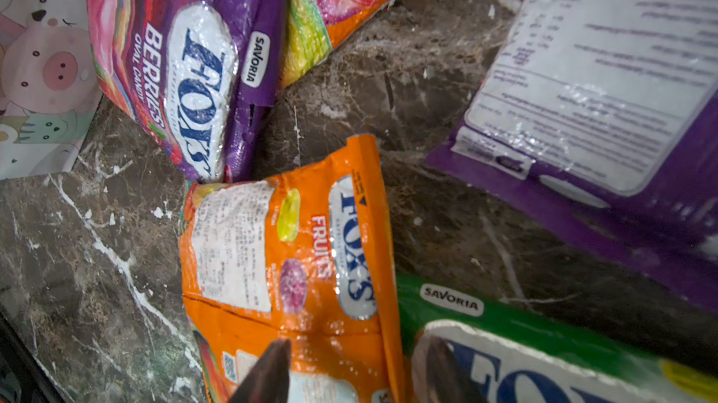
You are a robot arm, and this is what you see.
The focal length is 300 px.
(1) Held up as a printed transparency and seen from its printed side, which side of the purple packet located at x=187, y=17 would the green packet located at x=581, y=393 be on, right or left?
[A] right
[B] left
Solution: A
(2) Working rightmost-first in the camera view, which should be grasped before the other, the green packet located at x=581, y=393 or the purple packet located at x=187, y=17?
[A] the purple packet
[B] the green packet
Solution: B
